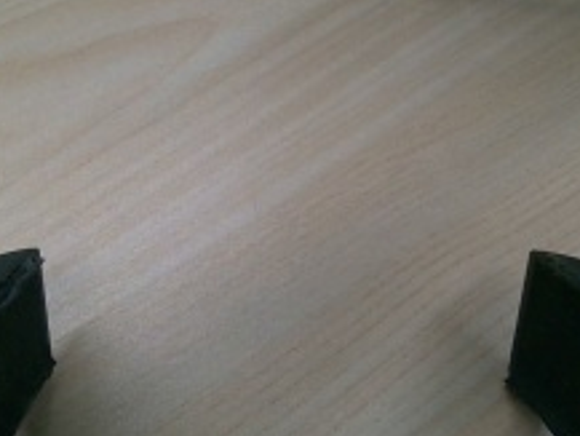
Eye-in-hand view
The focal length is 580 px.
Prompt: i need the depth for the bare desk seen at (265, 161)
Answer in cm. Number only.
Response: 12.8

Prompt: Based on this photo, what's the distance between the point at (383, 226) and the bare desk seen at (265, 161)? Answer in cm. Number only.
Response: 2.9

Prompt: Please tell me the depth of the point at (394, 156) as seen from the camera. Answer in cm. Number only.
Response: 13.2

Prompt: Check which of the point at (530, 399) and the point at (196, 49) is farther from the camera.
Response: point at (196, 49)

